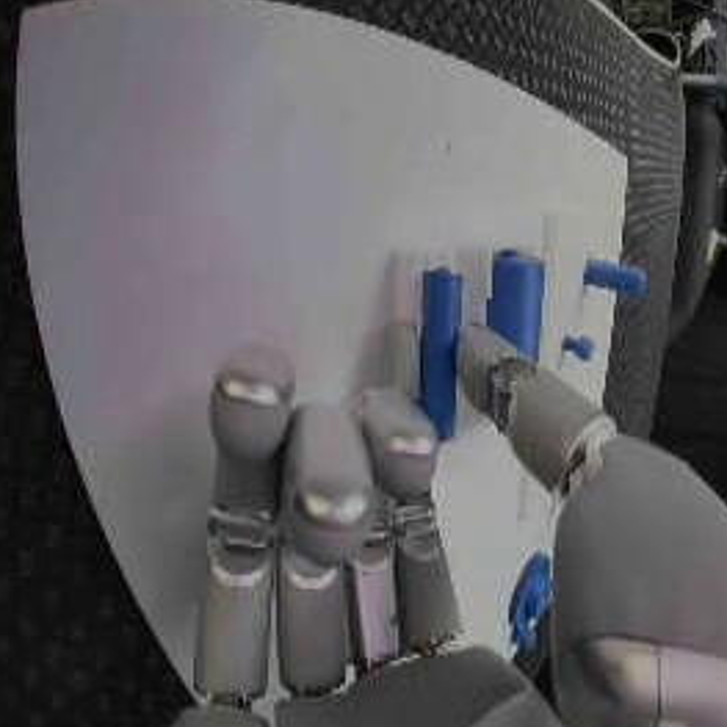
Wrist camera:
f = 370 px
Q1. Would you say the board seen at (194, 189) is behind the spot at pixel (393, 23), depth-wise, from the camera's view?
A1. no

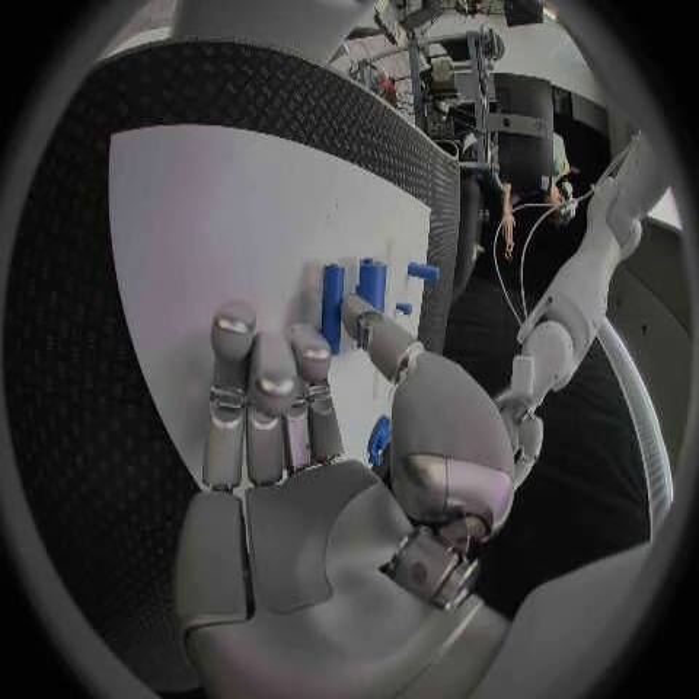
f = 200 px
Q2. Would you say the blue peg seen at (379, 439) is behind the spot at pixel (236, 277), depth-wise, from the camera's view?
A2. yes

